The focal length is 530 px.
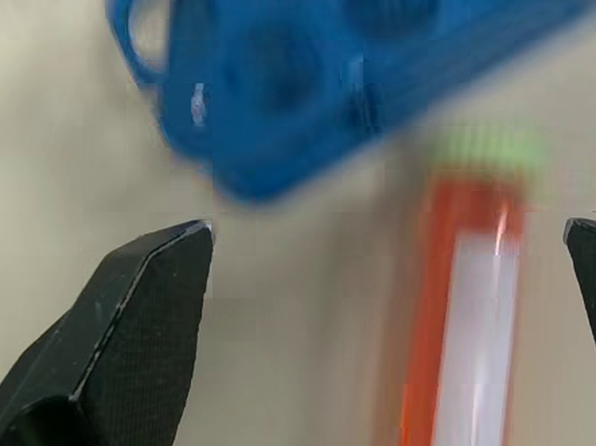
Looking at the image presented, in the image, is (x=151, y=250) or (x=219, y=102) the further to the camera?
(x=219, y=102)

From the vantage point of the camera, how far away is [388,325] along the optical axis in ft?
0.535

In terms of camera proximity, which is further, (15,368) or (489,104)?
(489,104)

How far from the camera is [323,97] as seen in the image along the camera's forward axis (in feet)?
0.470

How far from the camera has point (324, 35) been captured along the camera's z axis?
0.482 ft

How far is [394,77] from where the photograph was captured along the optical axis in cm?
14.7

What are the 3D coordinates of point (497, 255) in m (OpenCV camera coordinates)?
(0.052, 0.009, 0.137)

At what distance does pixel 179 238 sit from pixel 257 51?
83mm

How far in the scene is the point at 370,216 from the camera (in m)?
0.173

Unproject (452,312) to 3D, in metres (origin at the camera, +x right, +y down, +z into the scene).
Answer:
(0.040, 0.023, 0.136)

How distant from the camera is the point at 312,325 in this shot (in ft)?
0.546

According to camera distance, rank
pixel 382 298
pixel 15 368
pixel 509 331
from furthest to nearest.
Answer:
pixel 382 298, pixel 509 331, pixel 15 368

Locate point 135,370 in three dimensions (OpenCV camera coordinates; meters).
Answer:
(-0.020, 0.018, 0.070)

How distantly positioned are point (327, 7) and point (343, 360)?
0.342ft

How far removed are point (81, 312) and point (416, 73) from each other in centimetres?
11.7

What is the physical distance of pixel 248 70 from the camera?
151 millimetres

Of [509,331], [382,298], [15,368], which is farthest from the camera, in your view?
[382,298]

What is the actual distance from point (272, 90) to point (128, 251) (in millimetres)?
82

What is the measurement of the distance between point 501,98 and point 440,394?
0.098 metres

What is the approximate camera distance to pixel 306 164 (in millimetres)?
179

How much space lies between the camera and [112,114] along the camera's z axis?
0.204 metres

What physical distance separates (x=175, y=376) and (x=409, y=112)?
4.69 inches

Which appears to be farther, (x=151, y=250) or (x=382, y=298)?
(x=382, y=298)
